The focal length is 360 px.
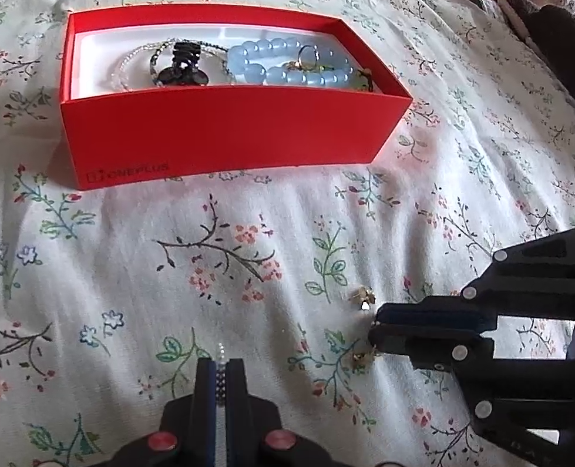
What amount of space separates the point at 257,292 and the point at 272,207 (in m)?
0.047

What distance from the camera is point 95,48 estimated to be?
16.2cm

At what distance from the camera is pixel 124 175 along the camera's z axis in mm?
162

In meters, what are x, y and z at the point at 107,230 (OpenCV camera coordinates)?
(-0.080, -0.003, 0.148)

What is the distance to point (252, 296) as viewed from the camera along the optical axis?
0.155m

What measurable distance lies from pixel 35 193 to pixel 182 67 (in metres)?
0.093

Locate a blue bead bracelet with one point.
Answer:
[286, 66]

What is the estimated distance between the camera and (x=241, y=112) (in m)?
0.156

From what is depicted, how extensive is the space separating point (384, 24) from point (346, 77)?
9.10 inches

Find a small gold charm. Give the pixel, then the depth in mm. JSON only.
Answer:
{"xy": [363, 295], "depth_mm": 177}

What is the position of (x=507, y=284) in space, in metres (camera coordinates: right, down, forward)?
(0.103, 0.019, 0.144)

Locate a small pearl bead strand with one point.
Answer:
(221,348)

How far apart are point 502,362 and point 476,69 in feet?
1.372

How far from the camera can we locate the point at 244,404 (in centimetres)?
8.7

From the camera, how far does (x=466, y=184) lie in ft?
0.813

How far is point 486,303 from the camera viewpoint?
0.480 feet

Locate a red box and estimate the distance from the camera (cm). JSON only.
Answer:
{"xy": [234, 139], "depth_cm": 17.0}

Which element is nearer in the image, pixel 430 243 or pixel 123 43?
pixel 123 43

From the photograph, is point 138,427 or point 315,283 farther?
point 315,283

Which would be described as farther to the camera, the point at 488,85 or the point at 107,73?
the point at 488,85

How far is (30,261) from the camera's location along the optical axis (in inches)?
4.92
